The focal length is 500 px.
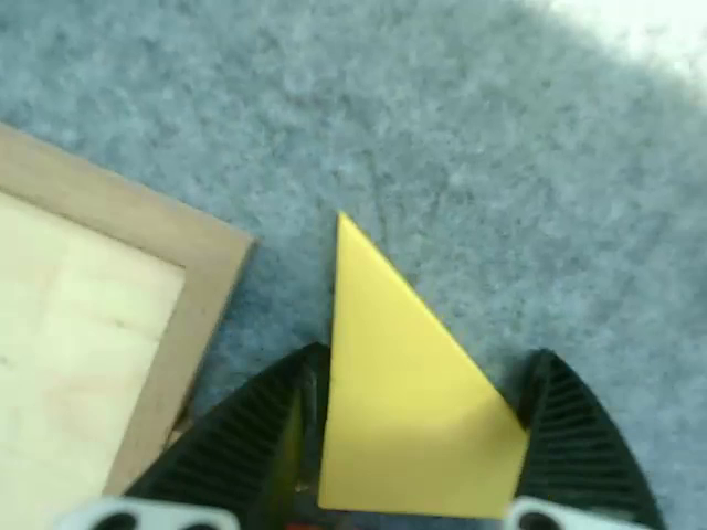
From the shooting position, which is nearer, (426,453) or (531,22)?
(531,22)

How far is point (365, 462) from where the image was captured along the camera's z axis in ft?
0.351

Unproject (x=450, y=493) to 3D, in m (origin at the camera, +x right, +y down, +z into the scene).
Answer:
(0.018, 0.050, 0.109)

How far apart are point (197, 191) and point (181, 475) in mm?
50

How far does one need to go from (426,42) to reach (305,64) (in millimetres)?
21

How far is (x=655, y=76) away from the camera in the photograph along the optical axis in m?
0.089

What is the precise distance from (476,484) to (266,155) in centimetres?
8.2

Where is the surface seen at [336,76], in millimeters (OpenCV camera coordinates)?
(-5, -33, 88)

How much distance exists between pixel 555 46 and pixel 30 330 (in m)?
0.113

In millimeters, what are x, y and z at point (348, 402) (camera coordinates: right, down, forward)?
(-4, 28, 103)

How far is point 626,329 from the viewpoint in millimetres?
104

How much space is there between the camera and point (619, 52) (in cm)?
8.7

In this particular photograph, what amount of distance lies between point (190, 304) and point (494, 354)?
6.2 centimetres

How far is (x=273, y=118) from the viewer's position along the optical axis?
9.0 centimetres

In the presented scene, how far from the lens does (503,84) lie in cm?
8.9

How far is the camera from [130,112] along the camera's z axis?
0.295 ft

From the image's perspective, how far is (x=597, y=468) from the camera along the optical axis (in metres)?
0.081

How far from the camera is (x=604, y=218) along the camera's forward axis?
9.7cm

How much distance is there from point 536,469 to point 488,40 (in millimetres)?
73
